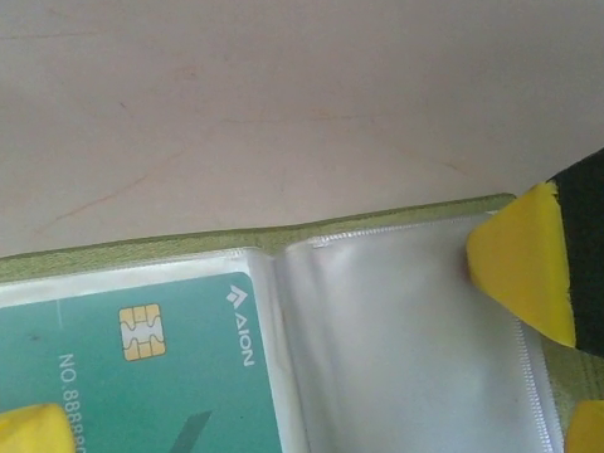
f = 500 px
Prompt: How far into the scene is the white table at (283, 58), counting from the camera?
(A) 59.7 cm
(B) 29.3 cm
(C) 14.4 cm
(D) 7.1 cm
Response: C

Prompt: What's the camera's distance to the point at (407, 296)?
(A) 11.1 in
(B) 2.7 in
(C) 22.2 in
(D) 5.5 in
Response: D

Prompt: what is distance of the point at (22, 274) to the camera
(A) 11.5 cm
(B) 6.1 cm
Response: A

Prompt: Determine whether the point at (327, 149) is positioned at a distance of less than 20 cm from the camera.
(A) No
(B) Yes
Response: B

